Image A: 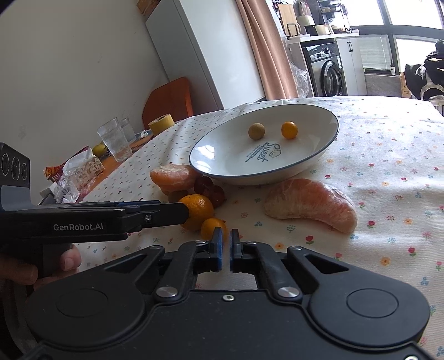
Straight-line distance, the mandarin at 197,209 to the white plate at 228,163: 11.7 cm.
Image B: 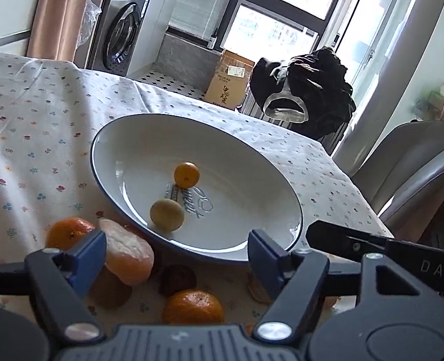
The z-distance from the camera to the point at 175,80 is 280.4 cm.
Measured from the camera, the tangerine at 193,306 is 19.0 cm away.
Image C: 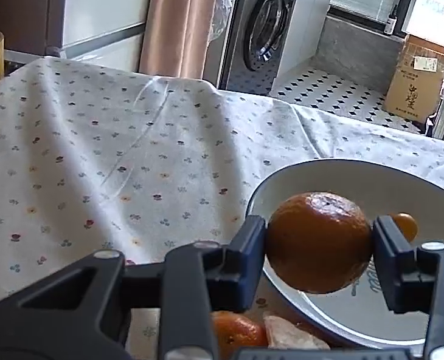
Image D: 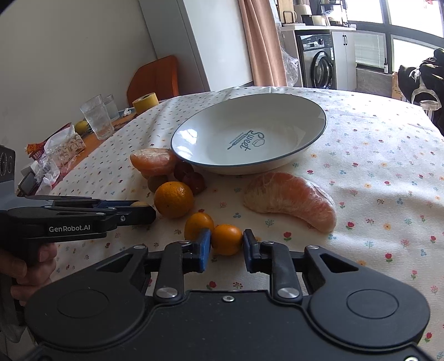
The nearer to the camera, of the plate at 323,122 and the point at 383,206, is the point at 383,206.
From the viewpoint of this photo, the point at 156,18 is 93.5 cm away.
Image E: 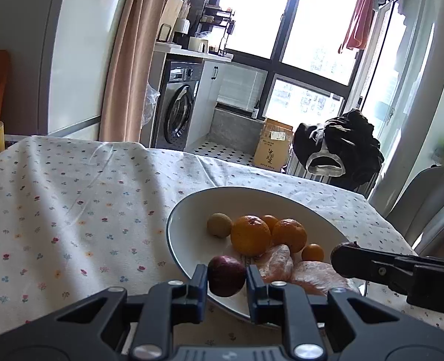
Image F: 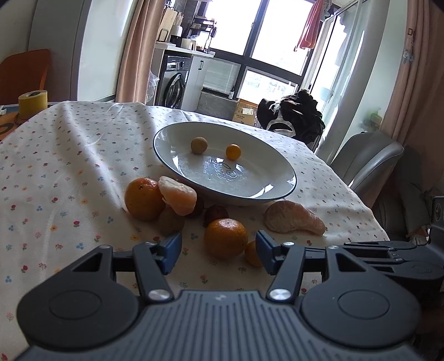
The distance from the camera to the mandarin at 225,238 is 17.1 cm.
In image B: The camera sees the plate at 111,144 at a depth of 29.3 cm.
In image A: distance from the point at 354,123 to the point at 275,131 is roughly 13.6 cm
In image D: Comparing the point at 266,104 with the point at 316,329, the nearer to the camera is the point at 316,329.
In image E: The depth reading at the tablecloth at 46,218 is 24.0 cm.
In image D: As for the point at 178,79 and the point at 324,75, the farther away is the point at 324,75.
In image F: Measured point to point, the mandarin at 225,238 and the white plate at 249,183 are 14.1 cm apart.
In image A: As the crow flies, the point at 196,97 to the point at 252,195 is 112.8 cm.
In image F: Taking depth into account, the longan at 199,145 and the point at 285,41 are 271.9 cm apart.
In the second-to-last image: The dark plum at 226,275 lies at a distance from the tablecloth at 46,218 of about 21.7 cm.
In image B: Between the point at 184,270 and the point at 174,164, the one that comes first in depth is the point at 184,270.
